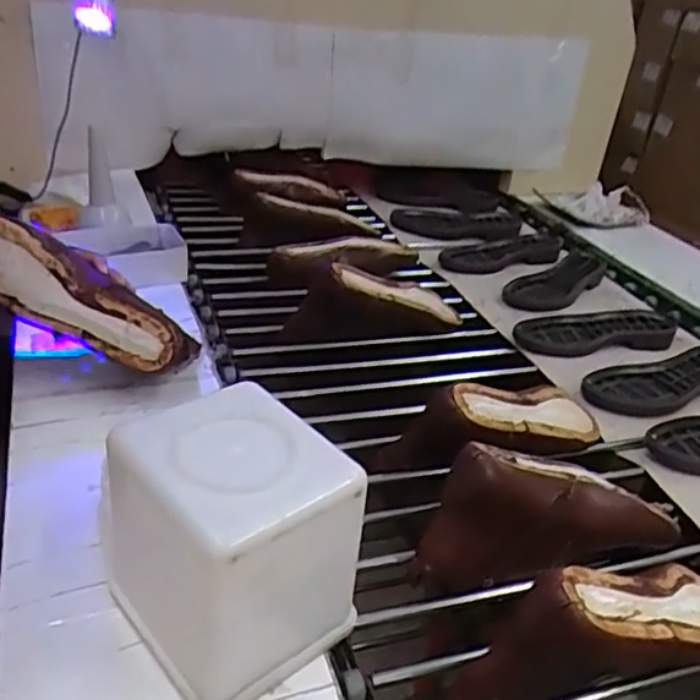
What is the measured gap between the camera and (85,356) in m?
0.842

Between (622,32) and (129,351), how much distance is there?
151.6 cm

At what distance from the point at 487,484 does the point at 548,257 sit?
0.890 m

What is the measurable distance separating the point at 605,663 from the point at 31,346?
72.7cm

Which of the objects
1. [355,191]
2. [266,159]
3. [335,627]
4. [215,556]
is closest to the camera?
[215,556]

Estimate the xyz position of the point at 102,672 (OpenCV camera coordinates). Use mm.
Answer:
(-181, 236, 506)

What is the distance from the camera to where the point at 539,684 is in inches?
21.50

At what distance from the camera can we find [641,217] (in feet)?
5.508

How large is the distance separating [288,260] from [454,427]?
56.0 cm

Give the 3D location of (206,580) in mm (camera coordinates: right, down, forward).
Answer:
(-89, 143, 429)

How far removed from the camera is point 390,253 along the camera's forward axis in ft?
4.124

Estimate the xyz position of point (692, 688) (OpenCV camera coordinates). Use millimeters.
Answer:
(374, 370, 758)

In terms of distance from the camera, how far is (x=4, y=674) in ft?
1.623

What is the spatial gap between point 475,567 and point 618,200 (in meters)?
1.297

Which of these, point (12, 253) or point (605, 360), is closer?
point (12, 253)

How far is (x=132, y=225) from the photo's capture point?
112.6 cm

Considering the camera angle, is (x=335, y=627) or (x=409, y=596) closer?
(x=335, y=627)

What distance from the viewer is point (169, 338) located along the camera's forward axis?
29.76 inches

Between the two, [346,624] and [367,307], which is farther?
[367,307]

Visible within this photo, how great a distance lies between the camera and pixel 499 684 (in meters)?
0.543

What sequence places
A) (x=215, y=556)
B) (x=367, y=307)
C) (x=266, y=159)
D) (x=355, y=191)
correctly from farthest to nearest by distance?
(x=355, y=191)
(x=266, y=159)
(x=367, y=307)
(x=215, y=556)

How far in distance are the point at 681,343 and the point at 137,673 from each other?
3.258ft

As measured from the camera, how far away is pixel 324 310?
3.324 feet
